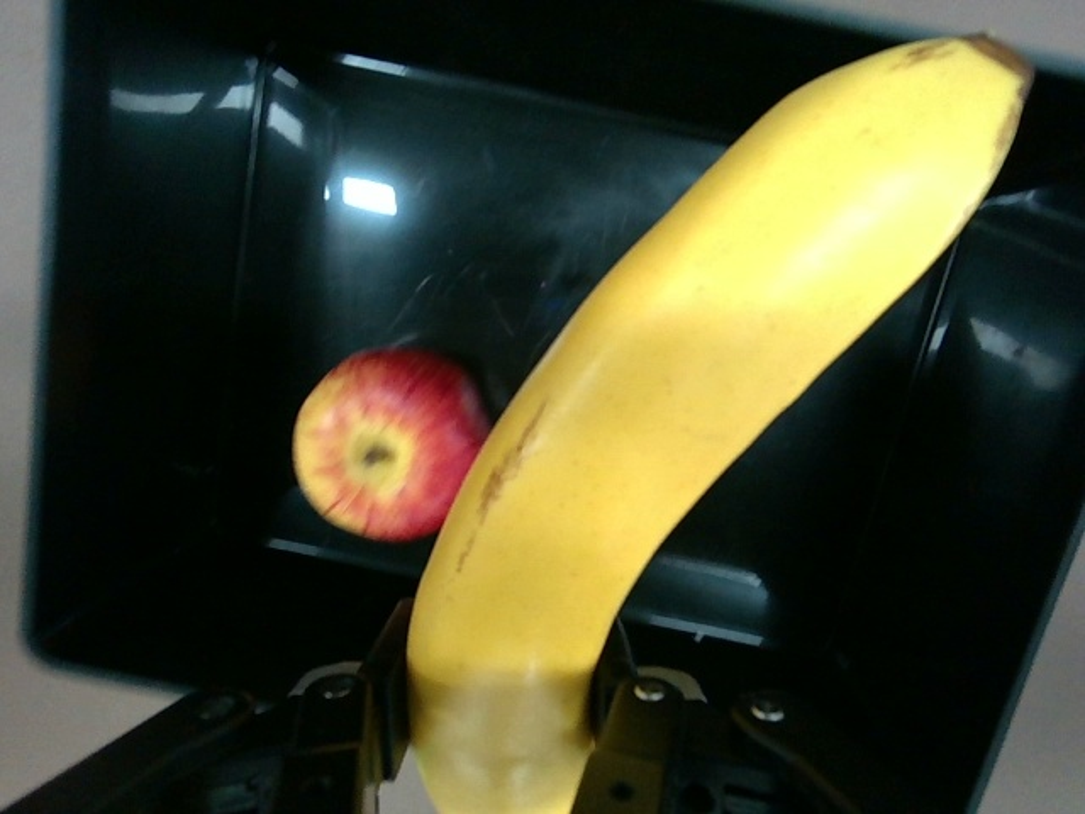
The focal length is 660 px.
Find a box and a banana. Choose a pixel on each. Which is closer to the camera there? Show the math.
Box: at (153, 340), depth ≈ 24.4 cm
Banana: at (678, 426), depth ≈ 10.8 cm
Depths: 10.8 < 24.4
Closer: banana
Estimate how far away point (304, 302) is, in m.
0.290
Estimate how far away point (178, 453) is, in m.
0.273
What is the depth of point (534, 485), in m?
0.112
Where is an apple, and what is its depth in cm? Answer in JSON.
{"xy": [387, 446], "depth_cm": 23.2}
